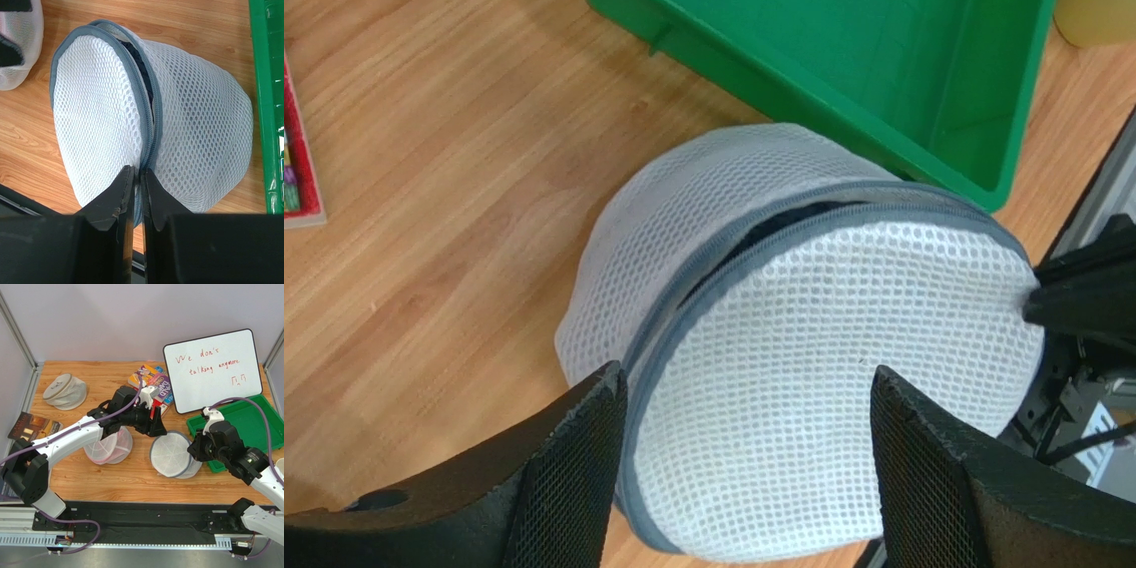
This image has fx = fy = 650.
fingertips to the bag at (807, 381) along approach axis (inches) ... 1.2
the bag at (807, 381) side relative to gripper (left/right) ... right
